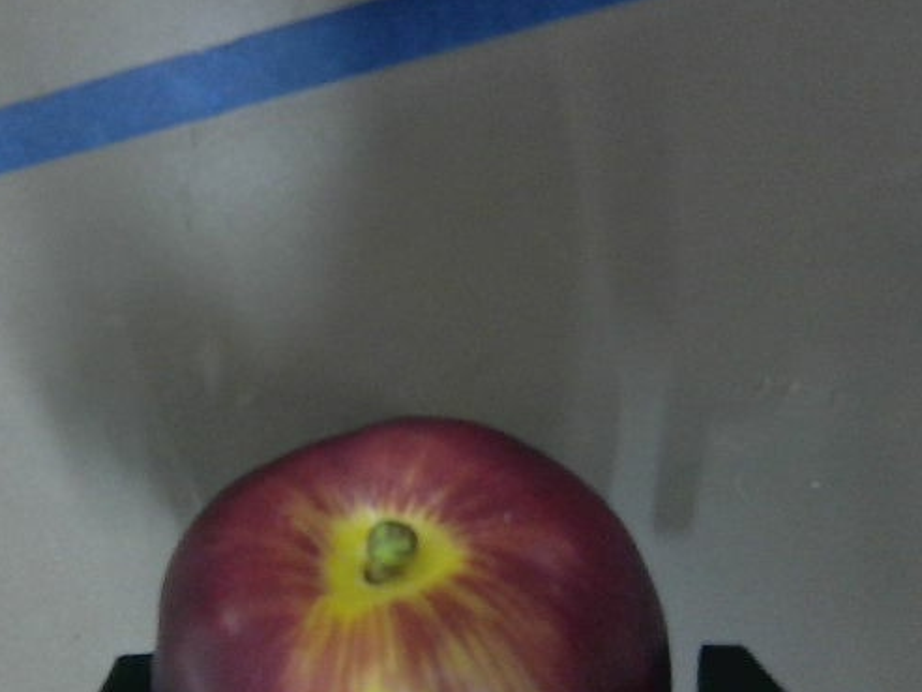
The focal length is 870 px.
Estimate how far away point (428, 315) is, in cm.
14.6
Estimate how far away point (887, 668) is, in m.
0.174
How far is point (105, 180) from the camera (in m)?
0.139
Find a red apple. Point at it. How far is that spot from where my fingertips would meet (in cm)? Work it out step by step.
Where the fingertips would meet: at (426, 668), depth ≈ 16.0 cm
Red apple: at (411, 614), depth ≈ 11.9 cm
Ahead = object depth − fingertip depth = 11.9 − 16.0 = -4.1 cm
Right of the fingertips ≈ -0.5 cm
Down from the fingertips ≈ -2.2 cm
Distance = √(ahead² + right² + down²) = √((-4.1)² + (-0.5)² + (-2.2)²) = 4.7 cm
